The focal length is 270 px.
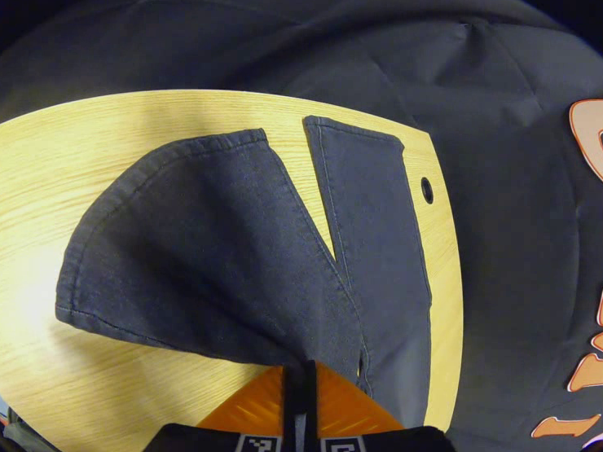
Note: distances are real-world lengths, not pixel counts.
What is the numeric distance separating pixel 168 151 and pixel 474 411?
115.2cm

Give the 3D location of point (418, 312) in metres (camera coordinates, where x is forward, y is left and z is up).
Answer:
(0.382, -0.197, -0.159)

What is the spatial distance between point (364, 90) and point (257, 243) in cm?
80.3

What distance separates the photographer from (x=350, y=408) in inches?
3.04

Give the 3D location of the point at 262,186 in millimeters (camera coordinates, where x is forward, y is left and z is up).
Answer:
(204, 30, 36)

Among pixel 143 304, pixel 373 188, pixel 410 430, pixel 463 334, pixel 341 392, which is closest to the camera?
pixel 410 430

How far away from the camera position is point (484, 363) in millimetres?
590

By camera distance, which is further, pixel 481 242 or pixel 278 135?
pixel 481 242

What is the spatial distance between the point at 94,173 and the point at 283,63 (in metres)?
0.806

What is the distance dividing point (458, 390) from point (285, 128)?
1.067m

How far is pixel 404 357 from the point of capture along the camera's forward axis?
33.3cm

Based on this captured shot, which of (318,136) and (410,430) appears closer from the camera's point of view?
(410,430)

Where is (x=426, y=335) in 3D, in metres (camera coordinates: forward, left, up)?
(0.402, -0.234, -0.224)

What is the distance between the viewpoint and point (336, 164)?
0.299m

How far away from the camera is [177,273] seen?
5.53 inches

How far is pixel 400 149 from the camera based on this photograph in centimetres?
44.3

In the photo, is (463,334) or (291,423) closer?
(291,423)

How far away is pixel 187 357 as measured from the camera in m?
0.139

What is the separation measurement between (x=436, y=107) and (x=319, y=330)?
31.44 inches

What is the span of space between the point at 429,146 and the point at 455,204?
21.2 cm

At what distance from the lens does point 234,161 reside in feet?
0.626

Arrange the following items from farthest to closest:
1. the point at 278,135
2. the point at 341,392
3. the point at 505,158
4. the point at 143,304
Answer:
1. the point at 505,158
2. the point at 278,135
3. the point at 143,304
4. the point at 341,392

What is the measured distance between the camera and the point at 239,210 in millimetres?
186
